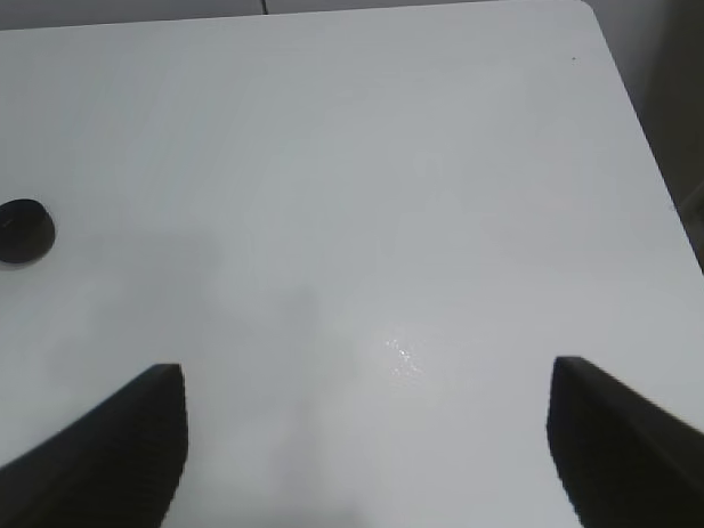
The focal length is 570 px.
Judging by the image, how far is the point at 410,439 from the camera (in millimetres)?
353

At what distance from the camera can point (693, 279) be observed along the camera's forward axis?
41.0cm

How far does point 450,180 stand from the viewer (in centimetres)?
46.5

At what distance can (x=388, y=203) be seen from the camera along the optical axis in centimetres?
45.3

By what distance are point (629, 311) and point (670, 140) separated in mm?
494

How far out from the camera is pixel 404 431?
0.355 metres

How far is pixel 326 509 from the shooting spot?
0.332 m

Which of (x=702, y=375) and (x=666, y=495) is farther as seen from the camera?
(x=702, y=375)

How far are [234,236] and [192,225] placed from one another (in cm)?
3.6

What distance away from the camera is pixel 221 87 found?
0.531 meters

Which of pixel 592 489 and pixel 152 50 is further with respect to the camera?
pixel 152 50

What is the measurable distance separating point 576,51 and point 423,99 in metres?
0.165

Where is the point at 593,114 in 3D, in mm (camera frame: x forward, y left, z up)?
(504, -213, 132)

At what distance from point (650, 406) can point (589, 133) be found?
44.6 cm

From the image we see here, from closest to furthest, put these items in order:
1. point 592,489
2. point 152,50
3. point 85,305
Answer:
point 592,489
point 85,305
point 152,50

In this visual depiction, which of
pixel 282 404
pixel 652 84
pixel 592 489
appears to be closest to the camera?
pixel 592 489

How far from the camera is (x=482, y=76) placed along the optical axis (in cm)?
53.4

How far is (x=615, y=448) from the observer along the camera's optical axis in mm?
94

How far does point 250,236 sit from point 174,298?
7.3cm

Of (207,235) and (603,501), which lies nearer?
(603,501)

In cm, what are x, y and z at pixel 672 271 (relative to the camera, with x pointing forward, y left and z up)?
(41.4, -23.0, -0.6)

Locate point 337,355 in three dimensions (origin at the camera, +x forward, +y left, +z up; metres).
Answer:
(0.383, 0.010, -0.061)

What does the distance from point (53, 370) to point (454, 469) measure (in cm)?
26.5
